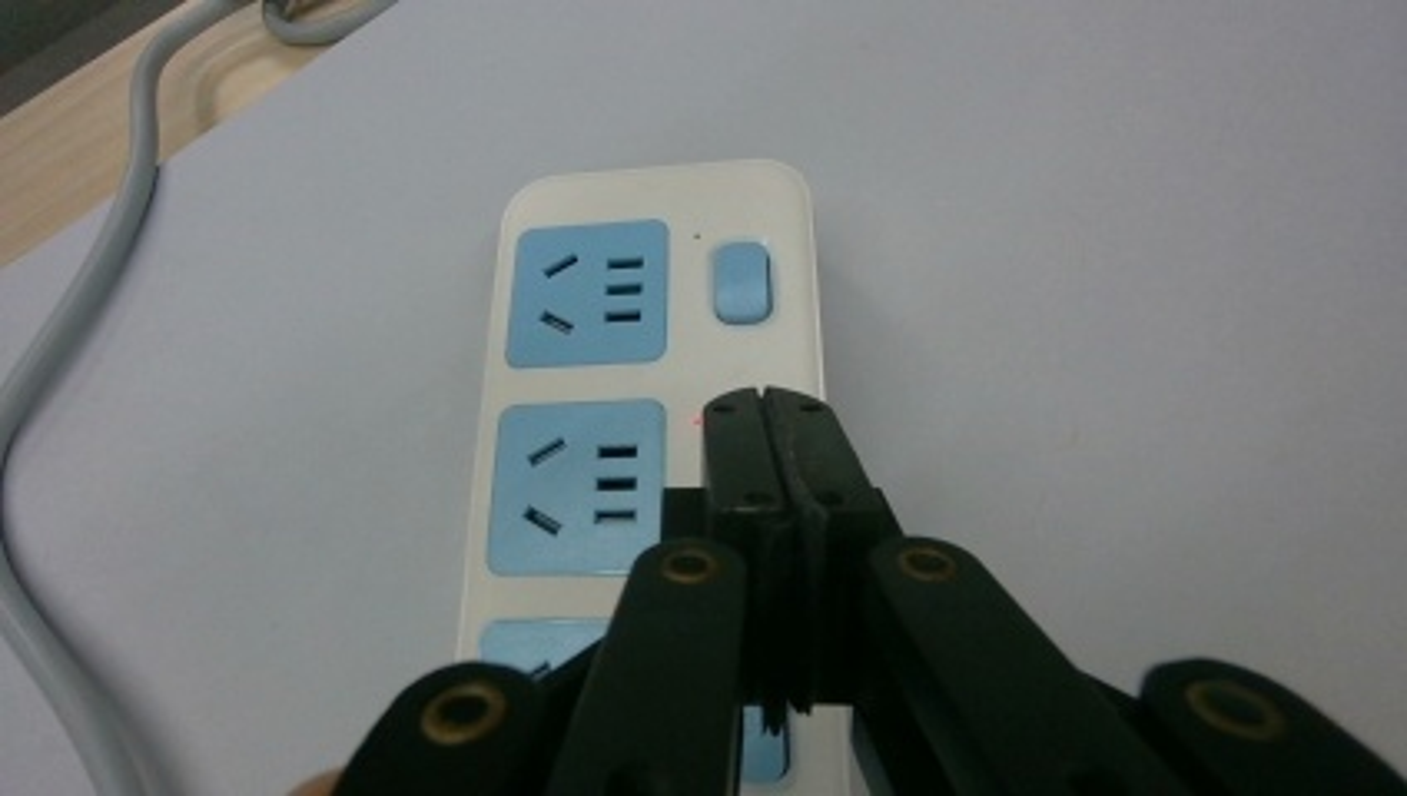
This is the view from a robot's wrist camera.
From the power strip at column 658, row 306 to the blue switch at column 741, row 257: what is the 3D move in camera-relative left/right, up/down and forward/back? Right by 0.017 m, up by 0.010 m, forward by 0.001 m.
Is the blue switch too big across to fit between gripper fingers set to 0.024 m? Reply YES or NO. NO.
